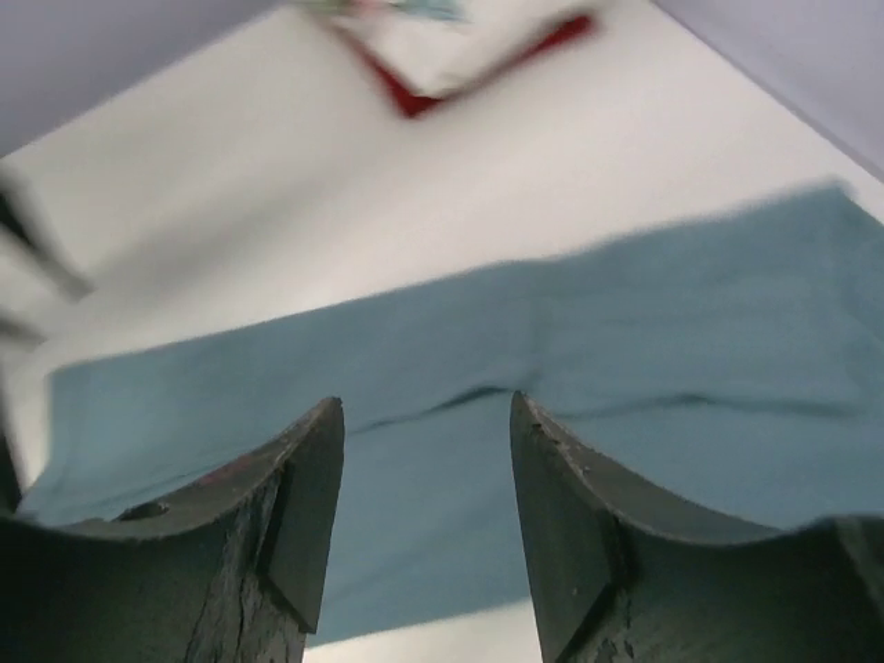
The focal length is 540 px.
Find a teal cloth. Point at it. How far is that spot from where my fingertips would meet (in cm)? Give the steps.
Where the fingertips would meet: pixel (428, 409), depth ≈ 14.9 cm
Teal cloth: pixel (707, 348), depth ≈ 39.6 cm
Forward = object depth − fingertip depth = 39.6 − 14.9 = 24.7 cm
Right of the fingertips ≈ 20.0 cm
Down from the fingertips ≈ -1.1 cm
Distance = √(forward² + right² + down²) = √(24.7² + 20.0² + (-1.1)²) = 31.8 cm
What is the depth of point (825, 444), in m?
0.361
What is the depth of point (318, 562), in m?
0.113
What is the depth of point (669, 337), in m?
0.403
